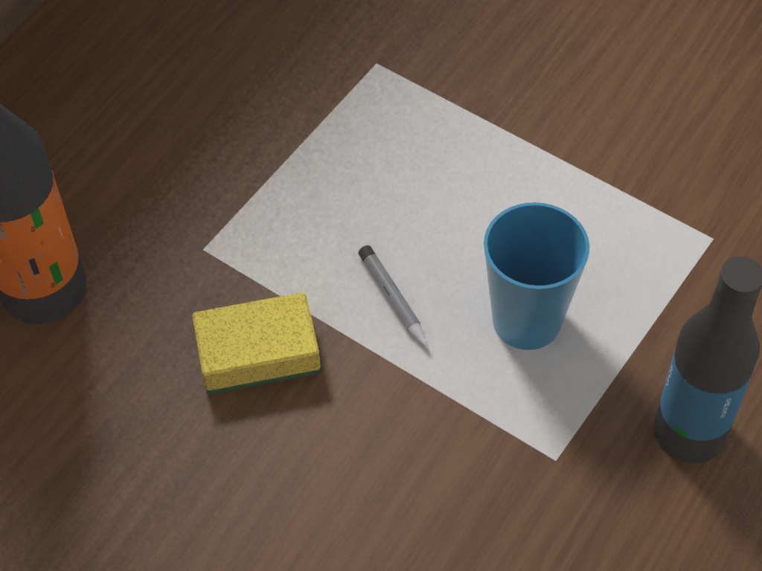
Which is the closer of the two, the bottle @ (711, 367) or the cup @ (533, 259)? Reply in plain English.
The bottle.
please estimate depth for the marker @ (392, 293)
I need it in cm. Reply in plain English.
Somewhere near 130 cm.
How far do you reckon the bottle @ (711, 367) is from the marker @ (392, 293) in cm? Reply in plain English.
Just about 31 cm.
Figure out whether pixel (14, 85) or the sponge @ (256, 343) is nearer the camera. Reply in plain English.
Going with the sponge @ (256, 343).
